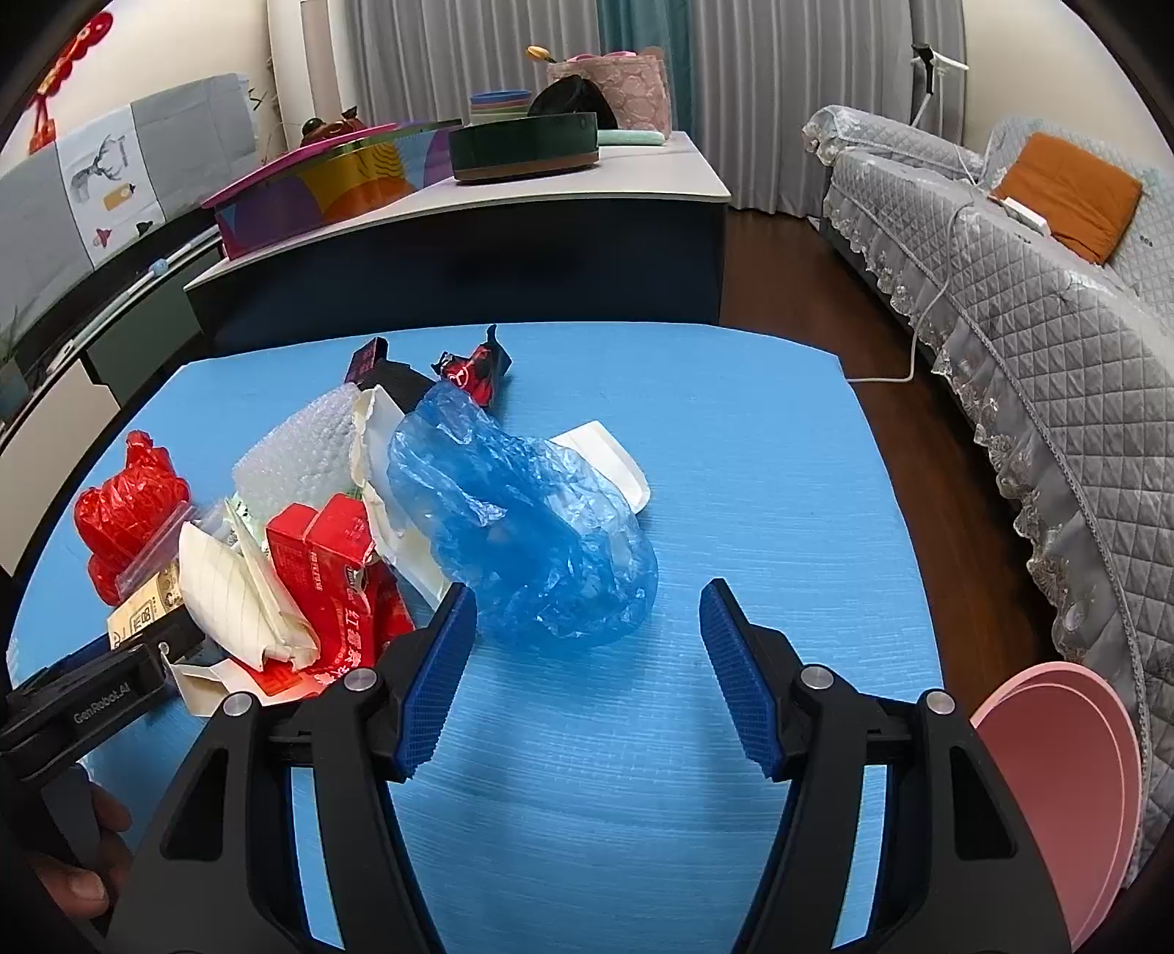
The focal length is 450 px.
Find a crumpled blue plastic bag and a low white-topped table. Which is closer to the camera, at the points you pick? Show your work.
Crumpled blue plastic bag: at (529, 528), depth ≈ 12.9 cm
Low white-topped table: at (516, 190), depth ≈ 28.5 cm
Comparison: 12.9 < 28.5
Closer to the camera: crumpled blue plastic bag
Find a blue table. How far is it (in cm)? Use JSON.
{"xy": [771, 514], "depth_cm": 19.1}
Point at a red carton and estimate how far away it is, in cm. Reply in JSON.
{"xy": [331, 565], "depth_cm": 14.3}
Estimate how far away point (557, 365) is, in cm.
28.3
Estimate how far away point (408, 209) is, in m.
0.289
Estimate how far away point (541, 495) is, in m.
0.133
